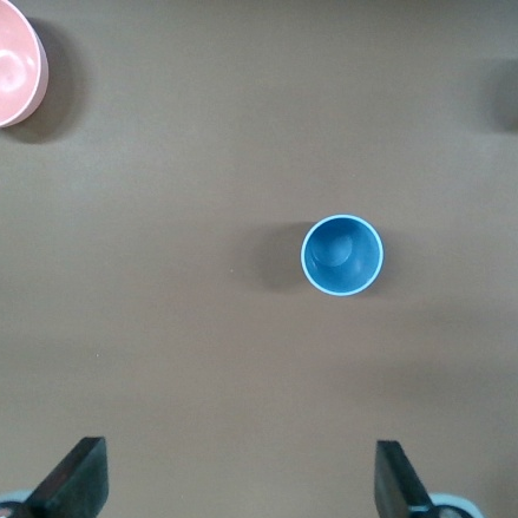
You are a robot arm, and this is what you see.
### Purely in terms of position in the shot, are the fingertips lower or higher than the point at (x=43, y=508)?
higher

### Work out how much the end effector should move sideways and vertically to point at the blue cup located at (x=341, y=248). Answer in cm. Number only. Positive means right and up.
[+9.2, +5.9]

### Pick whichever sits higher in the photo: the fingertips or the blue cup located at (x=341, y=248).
the blue cup located at (x=341, y=248)

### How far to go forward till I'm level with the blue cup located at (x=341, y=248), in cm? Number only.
38.4

